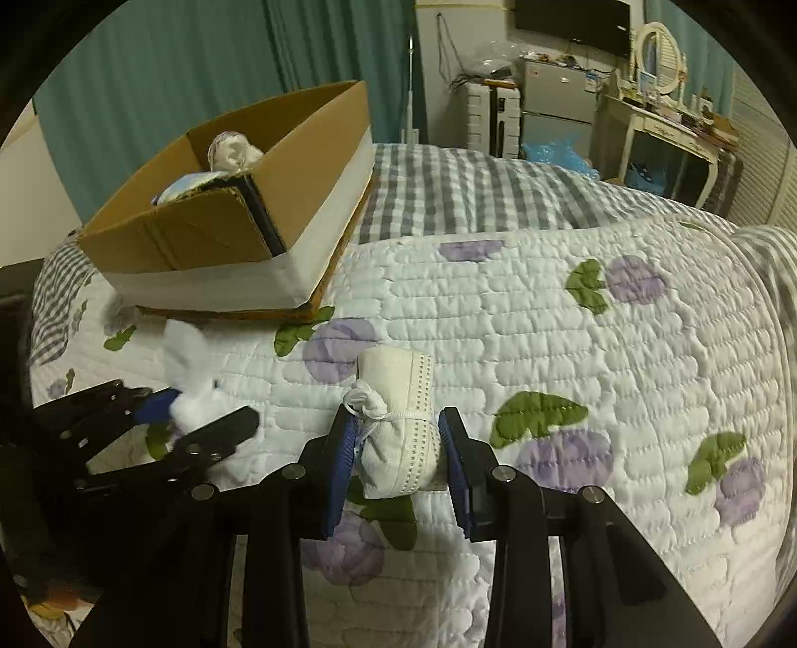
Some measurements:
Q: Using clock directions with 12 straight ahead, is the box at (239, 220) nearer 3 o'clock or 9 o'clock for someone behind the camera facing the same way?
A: 9 o'clock
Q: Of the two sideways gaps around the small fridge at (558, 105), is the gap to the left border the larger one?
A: yes
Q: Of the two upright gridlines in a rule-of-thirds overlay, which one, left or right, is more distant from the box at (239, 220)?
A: right
